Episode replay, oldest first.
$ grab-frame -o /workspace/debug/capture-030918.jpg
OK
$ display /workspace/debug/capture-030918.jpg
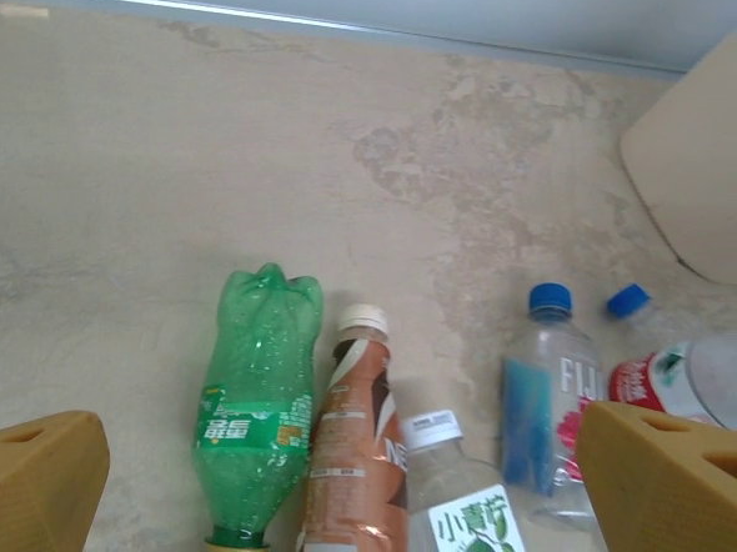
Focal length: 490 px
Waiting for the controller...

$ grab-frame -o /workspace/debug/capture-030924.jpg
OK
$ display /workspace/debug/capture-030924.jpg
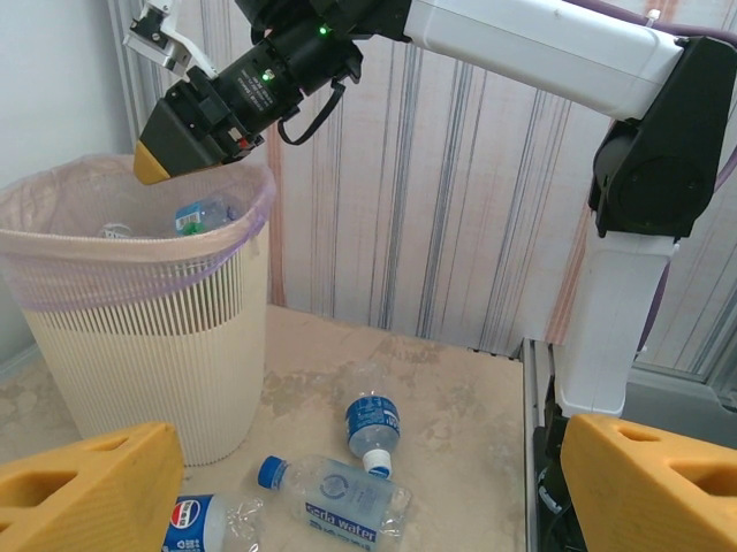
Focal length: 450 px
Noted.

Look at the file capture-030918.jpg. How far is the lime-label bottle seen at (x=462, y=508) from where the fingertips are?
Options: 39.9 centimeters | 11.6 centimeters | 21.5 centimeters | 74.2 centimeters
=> 21.5 centimeters
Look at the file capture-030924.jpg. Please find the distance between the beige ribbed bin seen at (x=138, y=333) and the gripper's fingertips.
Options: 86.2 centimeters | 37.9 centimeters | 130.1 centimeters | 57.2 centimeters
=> 37.9 centimeters
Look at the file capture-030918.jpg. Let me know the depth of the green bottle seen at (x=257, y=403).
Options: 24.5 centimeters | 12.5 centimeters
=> 24.5 centimeters
